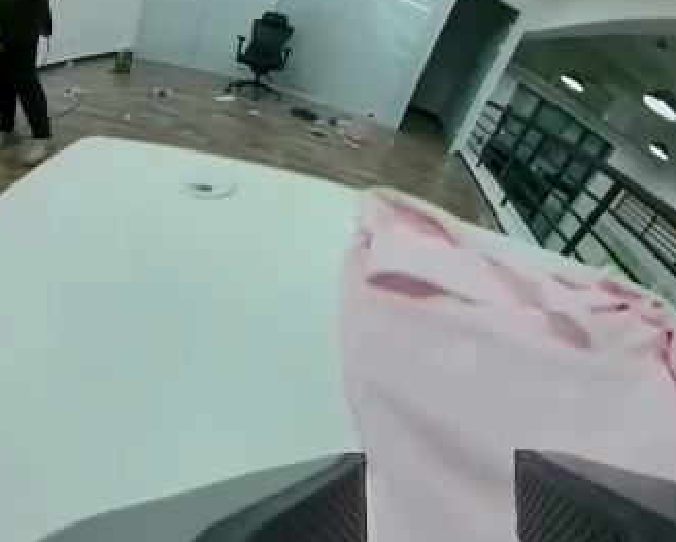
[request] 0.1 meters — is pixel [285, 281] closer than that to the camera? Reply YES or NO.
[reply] NO
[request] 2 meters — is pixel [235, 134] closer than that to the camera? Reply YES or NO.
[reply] NO
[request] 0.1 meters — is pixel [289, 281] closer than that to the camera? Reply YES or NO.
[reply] NO
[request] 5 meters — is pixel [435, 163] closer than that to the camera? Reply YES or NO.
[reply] YES
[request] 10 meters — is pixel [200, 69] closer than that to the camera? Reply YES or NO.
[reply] YES
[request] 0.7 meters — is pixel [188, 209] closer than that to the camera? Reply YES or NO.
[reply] YES
